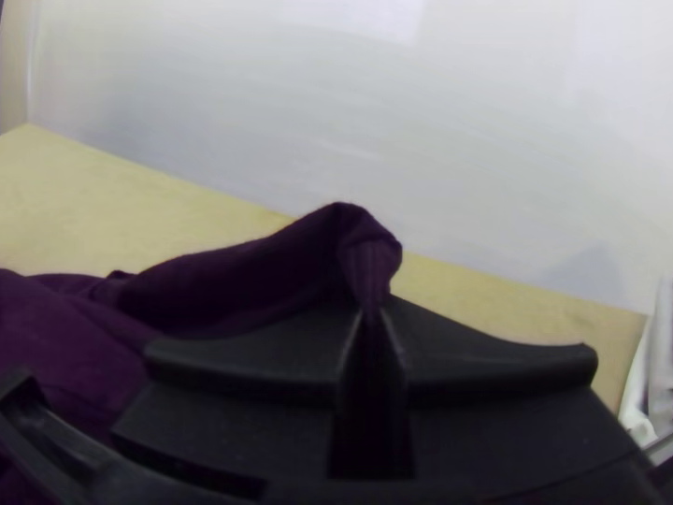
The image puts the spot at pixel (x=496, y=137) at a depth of 0.323 m.
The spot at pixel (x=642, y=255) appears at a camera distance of 0.335 m.
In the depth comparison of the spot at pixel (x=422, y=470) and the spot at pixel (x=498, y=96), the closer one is the spot at pixel (x=422, y=470).
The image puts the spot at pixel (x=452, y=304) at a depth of 0.246 m.
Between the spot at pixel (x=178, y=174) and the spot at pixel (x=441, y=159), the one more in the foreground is the spot at pixel (x=441, y=159).
